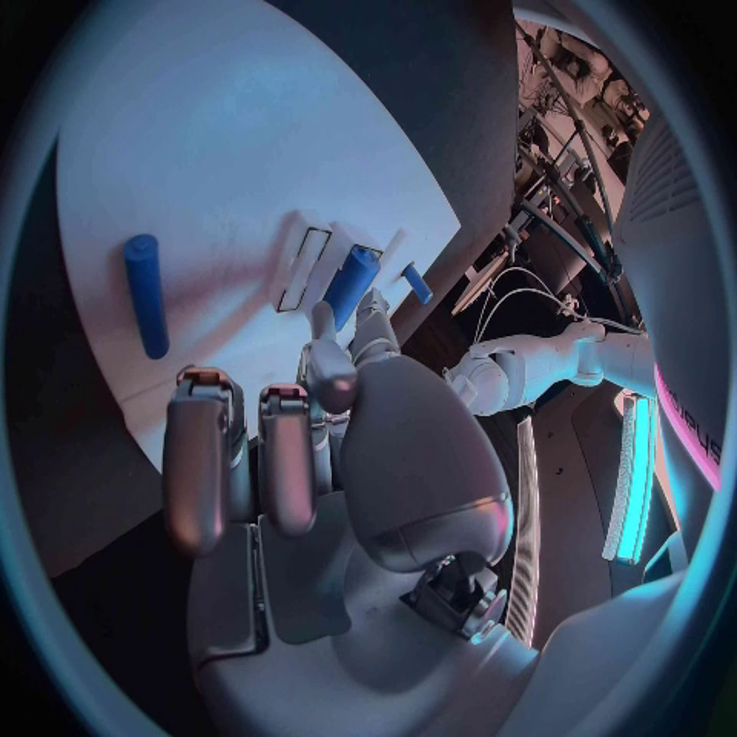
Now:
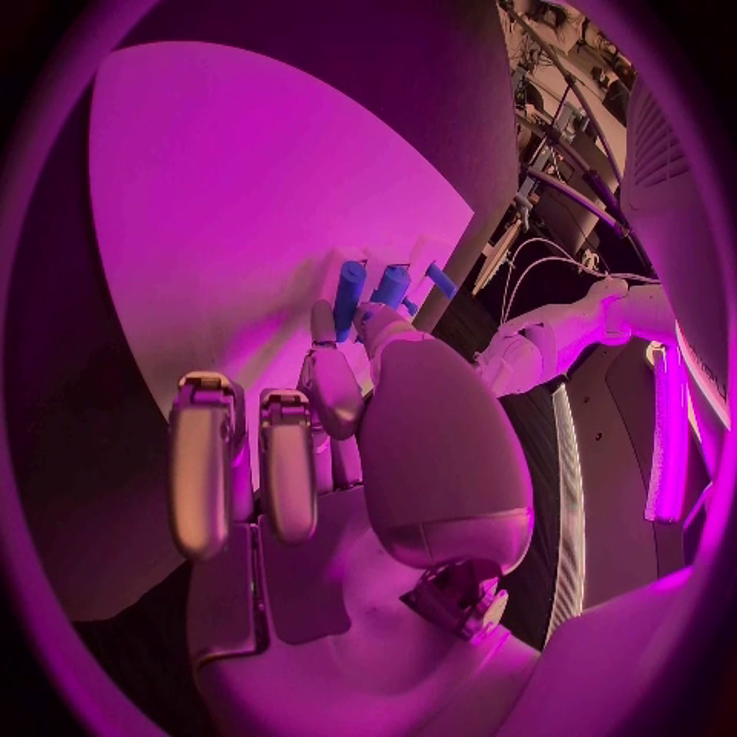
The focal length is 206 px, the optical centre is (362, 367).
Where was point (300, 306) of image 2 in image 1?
[261, 271]
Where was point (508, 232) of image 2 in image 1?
[494, 262]
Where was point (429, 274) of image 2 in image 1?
[406, 274]
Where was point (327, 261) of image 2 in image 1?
[289, 224]
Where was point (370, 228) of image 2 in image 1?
[345, 203]
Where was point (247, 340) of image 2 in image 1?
[196, 292]
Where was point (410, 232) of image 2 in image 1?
[390, 223]
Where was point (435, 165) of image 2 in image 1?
[425, 159]
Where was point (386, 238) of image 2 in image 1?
[361, 221]
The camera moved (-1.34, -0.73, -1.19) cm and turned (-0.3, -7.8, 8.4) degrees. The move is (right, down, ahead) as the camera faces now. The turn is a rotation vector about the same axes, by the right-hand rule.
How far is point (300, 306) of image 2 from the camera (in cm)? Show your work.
Same point in image 1: (261, 271)
Lens distortion: too large to triangulate
Depth by eye ≈ 12.9 cm
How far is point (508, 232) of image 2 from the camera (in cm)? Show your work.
Same point in image 1: (494, 262)
Lens distortion: too large to triangulate
Depth by eye ≈ 113.9 cm
